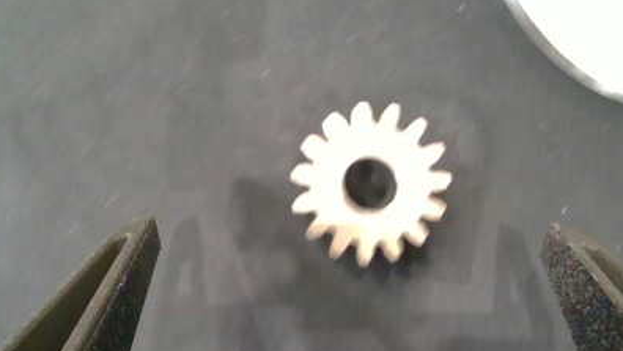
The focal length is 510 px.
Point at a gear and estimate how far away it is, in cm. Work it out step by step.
Pixel: (373, 211)
Edge pixels: (305, 140), (425, 220)
Apparent size = √((425 - 305)² + (220 - 140)²) = 144 px
Real size ≈ 3.9 cm
Depth = focal length × real size / apparent size = 510 × 3.9 / 144 = 13.8 cm
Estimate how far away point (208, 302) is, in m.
0.17
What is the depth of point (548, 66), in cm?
15.6
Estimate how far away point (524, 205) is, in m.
0.16
